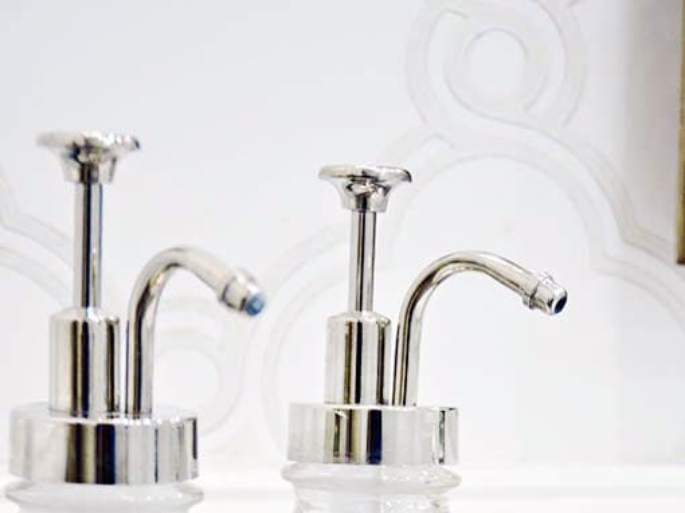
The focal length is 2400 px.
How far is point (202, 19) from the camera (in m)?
0.73
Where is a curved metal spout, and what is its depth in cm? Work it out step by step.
Location: (439, 273)
Edge pixels: (395, 347), (545, 273)
Span in the image = √((545 - 395)² + (347 - 273)²) = 167 px
True span ≈ 4.1 cm
Depth = focal length · true span / span in the image = 2400 · 4.1 / 167 = 58.9 cm
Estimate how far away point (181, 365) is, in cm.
75.6
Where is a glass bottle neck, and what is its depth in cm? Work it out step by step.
Location: (104, 510)
Edge pixels: (8, 497), (198, 502)
Span in the image = √((198 - 8)² + (502 - 497)²) = 190 px
True span ≈ 4.1 cm
Depth = focal length · true span / span in the image = 2400 · 4.1 / 190 = 51.8 cm
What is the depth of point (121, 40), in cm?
72.9
